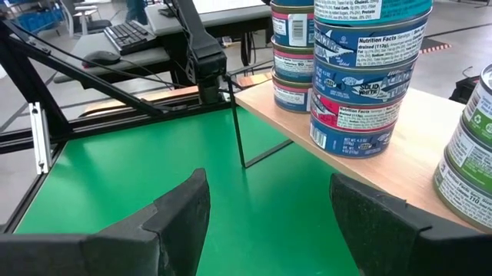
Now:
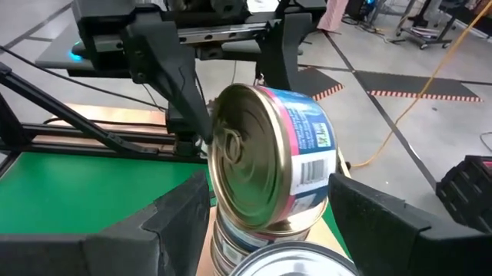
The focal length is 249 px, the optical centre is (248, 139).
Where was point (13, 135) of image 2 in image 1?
[58, 126]
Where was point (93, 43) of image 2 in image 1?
moved
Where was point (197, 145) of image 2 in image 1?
[219, 91]
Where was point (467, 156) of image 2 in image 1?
[457, 83]
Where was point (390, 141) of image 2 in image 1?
hidden
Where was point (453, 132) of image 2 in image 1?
[437, 76]
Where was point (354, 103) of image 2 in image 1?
hidden
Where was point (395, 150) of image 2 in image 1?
hidden
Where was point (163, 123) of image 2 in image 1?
[181, 93]
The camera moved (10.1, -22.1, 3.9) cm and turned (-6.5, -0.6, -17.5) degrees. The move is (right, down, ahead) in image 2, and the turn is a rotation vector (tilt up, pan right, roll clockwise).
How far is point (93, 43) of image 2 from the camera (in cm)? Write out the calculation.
Same point in image 1: it moved, so can't triangulate
Estimated depth ≈ 15.4 cm
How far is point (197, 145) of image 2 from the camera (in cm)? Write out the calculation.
Same point in image 1: (219, 91)
Lens distortion: small
With the camera's turn undone = (219, 91) rotated by (6.5, 0.6, 17.5) degrees = (241, 55)
Disparity in y = 55 - 145 = -90 px
Pixels from centre = 55 - 139 = -84 px
Depth = (focal length × move down - pixels from centre × move ahead) / disparity = (249 × (-22.1) - (-84) × 3.9) / (-90) = (-5502.9 - (-327.6)) / (-90) = -5175.3 / (-90) = 57.5 cm
